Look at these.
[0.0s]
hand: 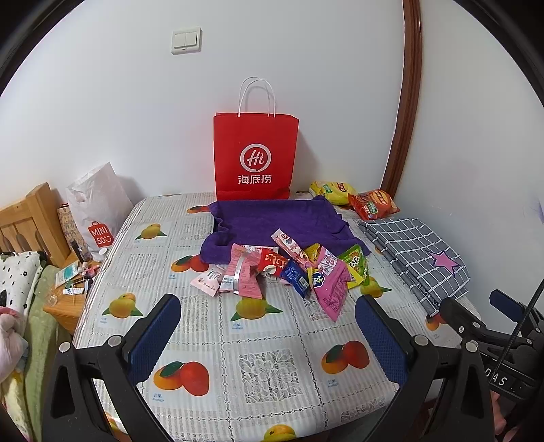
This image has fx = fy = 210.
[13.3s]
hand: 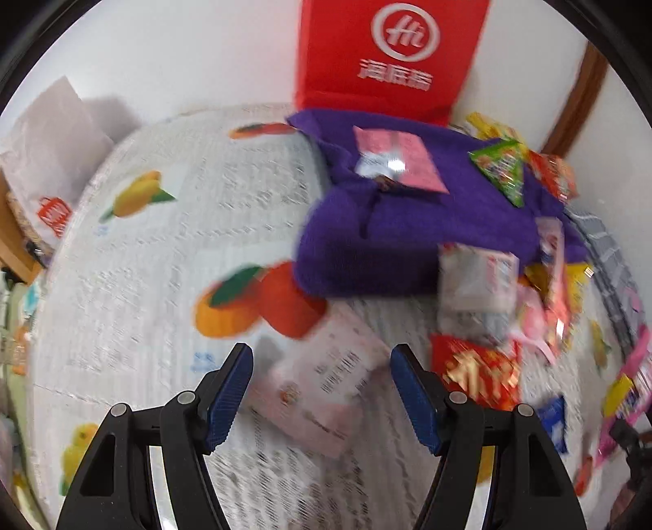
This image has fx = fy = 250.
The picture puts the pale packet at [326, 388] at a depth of 11.6 cm.
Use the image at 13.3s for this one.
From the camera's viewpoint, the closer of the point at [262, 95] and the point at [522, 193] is the point at [522, 193].
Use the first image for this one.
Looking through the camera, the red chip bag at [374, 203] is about 61.8 cm away.
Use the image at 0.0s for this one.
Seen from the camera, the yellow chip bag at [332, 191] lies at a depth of 66.7 cm.
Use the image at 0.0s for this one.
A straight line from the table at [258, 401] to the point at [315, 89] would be 78.1 cm long.
